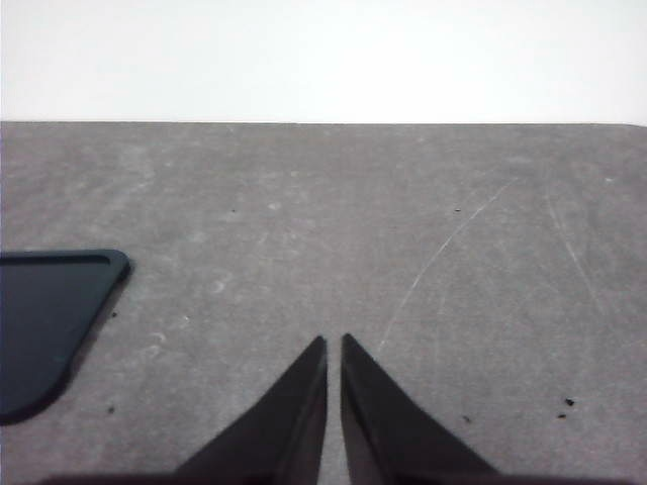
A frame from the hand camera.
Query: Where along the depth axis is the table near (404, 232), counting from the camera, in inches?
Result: 16.7 inches.
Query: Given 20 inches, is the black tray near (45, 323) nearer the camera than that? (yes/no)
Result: Yes.
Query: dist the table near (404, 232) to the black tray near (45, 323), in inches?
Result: 11.5 inches.
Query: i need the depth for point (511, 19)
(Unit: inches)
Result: 24.8 inches.
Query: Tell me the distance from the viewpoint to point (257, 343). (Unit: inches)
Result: 11.8 inches.
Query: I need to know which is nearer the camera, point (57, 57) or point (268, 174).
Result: Point (268, 174).
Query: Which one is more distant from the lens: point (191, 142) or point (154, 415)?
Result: Point (191, 142).
